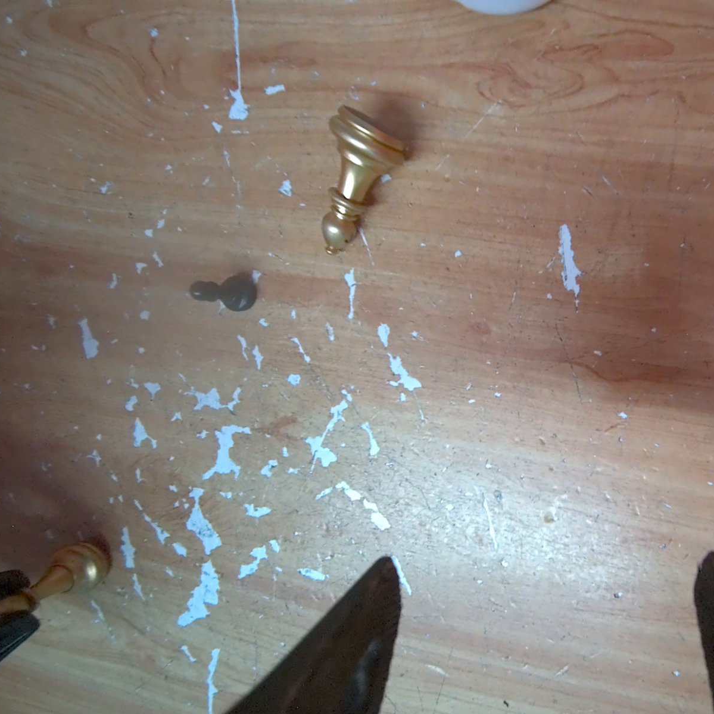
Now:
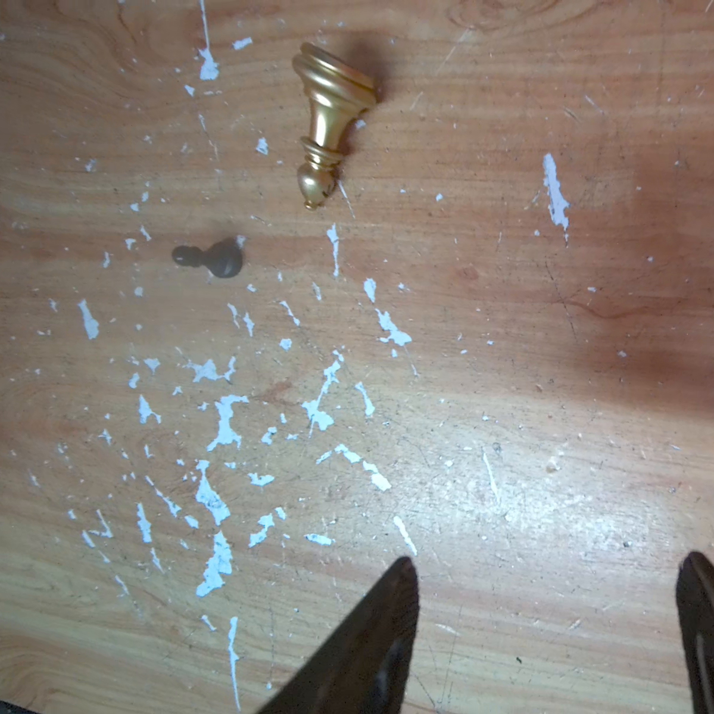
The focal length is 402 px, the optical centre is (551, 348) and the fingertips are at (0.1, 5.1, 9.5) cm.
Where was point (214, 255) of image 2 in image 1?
[230, 289]
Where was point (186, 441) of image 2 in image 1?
[181, 468]
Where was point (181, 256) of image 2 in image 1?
[198, 291]
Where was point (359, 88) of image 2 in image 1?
[389, 150]
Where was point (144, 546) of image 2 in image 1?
[126, 571]
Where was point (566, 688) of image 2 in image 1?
out of view
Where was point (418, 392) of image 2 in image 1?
[424, 436]
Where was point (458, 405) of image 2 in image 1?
[462, 451]
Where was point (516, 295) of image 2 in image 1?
[526, 352]
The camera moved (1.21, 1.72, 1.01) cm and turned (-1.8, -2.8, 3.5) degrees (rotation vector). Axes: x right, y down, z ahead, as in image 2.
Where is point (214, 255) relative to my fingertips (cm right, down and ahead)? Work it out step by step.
Match in image 1: (230, 289)
Lens distortion: small
Corrected for the turn = (230, 289) rotated by (1.8, 2.8, -3.5) degrees = (256, 297)
Disparity in x = 256 − 214 = 42 px
Pixels from centre = 256 − 551 = -295 px
Depth = (focal length × move right − pixels from centre × move ahead) ÷ disparity = (402 × 1.21 − (-295) × 1.01) ÷ 42 = (486.42 − (-297.95)) ÷ 42 = 784.37 ÷ 42 = 18.7 cm
Right of the camera ≈ -15.7 cm
Down from the camera ≈ -4.0 cm
Offset = (right, down, depth) − fingertips = (-15.7, -4.0, 18.7) − (0.1, 5.1, 9.5) = (-15.8, -9.1, 9.2) cm
Would closing now pinch that exact spot? no
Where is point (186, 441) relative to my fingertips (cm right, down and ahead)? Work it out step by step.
Match in image 1: (181, 468)
Lens distortion: small
Corrected for the turn = (181, 468) rotated by (1.8, 2.8, -3.5) degrees = (226, 470)
Disparity in x = 226 − 186 = 40 px
Pixels from centre = 226 − 551 = -325 px
Depth = (focal length × move right − pixels from centre × move ahead) ÷ disparity = (402 × 1.21 − (-325) × 1.01) ÷ 40 = (486.42 − (-328.25)) ÷ 40 = 814.67 ÷ 40 = 20.4 cm
Right of the camera ≈ -18.6 cm
Down from the camera ≈ 4.4 cm
Offset = (right, down, depth) − fingertips = (-18.6, 4.4, 20.4) − (0.1, 5.1, 9.5) = (-18.7, -0.7, 10.9) cm
Would closing now pinch that exact spot? no
